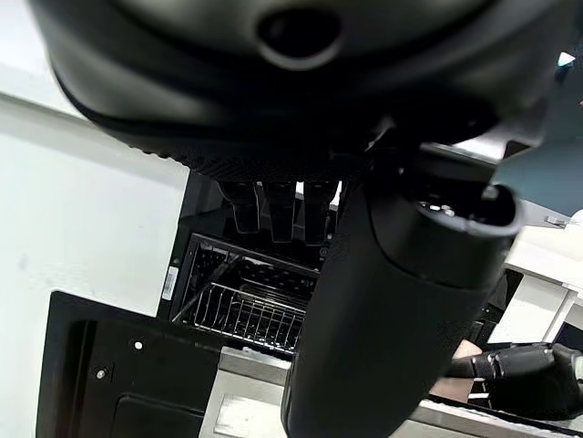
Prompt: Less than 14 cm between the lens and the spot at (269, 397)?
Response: nope

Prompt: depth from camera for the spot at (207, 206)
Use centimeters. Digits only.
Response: 45.9

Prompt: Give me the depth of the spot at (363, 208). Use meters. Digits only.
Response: 0.065

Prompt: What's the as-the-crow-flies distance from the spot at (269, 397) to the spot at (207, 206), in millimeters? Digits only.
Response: 314

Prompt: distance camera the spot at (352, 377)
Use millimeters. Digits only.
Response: 80

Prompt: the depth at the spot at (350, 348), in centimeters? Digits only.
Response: 7.6

